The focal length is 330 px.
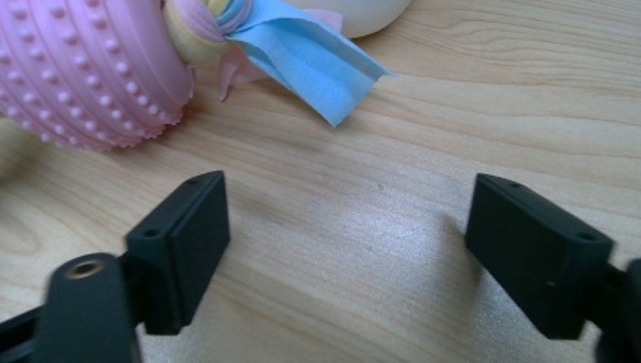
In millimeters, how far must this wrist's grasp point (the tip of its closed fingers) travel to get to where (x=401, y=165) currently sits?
23

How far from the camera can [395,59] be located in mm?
138

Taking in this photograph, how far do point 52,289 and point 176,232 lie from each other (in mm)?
20

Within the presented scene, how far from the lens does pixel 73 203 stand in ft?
0.355

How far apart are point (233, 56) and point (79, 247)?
0.261 ft

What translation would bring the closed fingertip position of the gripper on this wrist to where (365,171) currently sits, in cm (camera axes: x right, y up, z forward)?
(0.7, 1.0, 0.1)

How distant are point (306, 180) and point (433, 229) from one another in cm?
4.4

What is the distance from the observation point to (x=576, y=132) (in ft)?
0.395

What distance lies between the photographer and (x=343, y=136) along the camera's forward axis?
4.71 inches

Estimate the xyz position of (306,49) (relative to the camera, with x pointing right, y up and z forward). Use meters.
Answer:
(-0.004, 0.042, 0.104)

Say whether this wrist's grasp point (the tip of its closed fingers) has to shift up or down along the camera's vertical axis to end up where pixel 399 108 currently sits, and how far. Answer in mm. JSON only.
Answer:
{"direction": "up", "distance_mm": 35}

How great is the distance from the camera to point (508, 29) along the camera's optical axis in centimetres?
14.7

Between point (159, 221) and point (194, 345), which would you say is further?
point (194, 345)

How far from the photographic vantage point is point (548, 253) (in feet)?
0.208

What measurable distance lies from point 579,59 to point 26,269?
0.217 meters

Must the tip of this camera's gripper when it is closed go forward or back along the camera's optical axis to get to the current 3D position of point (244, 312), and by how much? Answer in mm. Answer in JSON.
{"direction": "back", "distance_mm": 20}

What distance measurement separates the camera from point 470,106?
0.126m

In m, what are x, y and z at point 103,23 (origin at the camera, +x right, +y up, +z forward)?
(-0.051, 0.038, 0.077)

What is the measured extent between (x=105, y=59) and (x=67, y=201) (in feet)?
0.185

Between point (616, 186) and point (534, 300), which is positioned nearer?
point (534, 300)

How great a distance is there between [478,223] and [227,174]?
7.9 cm

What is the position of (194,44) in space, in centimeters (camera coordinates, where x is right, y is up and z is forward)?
(-3.6, 3.9, 9.4)

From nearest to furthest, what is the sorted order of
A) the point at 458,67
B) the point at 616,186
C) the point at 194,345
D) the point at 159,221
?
the point at 159,221 < the point at 194,345 < the point at 616,186 < the point at 458,67

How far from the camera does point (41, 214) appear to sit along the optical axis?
0.107 meters

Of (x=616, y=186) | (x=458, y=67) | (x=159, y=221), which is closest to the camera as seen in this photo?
(x=159, y=221)

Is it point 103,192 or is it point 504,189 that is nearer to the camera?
point 504,189

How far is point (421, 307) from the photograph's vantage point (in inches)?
3.63
